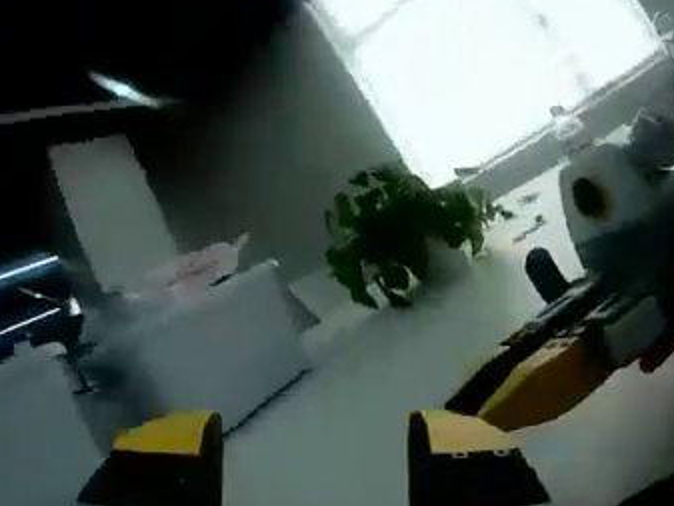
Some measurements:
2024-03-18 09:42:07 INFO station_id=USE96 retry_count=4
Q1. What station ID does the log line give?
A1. The station ID is USE96.

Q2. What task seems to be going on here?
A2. It's not clear, as the gripper is open over a white surface and isn't holding anything.

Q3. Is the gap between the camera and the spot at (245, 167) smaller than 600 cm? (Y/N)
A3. Y

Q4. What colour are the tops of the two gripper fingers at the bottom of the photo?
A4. They are yellow, with black below.

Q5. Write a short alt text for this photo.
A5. A tilted, dim view past two gripper fingers toward a leafy plant on a white surface, with a bright window behind it.

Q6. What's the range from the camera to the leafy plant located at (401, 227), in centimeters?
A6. About 93.7 cm

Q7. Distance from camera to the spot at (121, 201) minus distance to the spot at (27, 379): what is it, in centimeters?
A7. About 233.0 cm

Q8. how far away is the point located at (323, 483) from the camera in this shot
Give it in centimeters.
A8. About 37.8 cm

